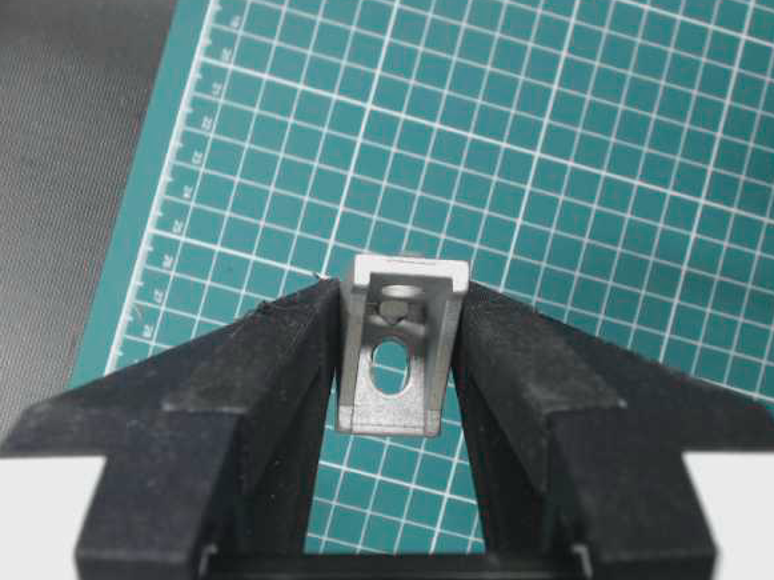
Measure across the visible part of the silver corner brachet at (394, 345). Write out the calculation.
True span: about 1.8 cm
Endpoints: (344, 342), (451, 350)
Span in pixels = sqrt((451 - 344)^2 + (350 - 342)^2) = 107 px
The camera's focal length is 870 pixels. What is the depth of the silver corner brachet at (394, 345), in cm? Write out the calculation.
Depth = focal length * true span / span in pixels = 870 * 1.8 / 107 = 14.6 cm
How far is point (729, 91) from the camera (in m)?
0.242
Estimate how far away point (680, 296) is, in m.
0.240
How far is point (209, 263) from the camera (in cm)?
23.2
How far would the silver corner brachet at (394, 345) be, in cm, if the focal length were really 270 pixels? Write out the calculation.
Depth = focal length * true span / span in pixels = 270 * 1.8 / 107 = 4.5 cm
